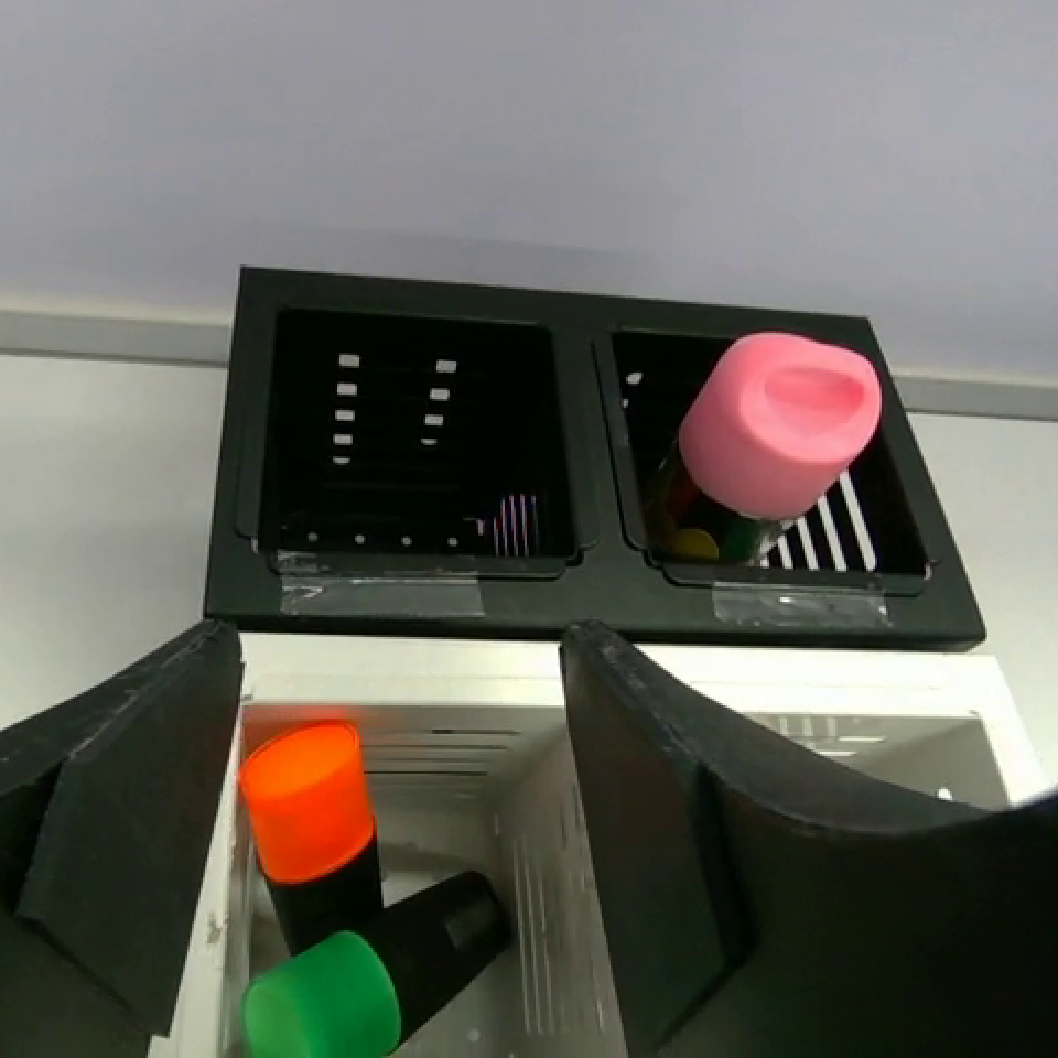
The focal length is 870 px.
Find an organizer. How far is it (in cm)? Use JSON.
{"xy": [380, 596], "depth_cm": 19.1}
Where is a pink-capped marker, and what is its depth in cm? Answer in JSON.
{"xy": [779, 424], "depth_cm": 20.9}
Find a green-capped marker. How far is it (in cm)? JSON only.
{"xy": [325, 999], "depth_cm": 17.1}
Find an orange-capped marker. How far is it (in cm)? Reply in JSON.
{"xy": [307, 805], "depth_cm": 17.8}
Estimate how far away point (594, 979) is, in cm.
18.8
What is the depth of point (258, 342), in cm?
22.3
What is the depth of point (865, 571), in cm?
23.7
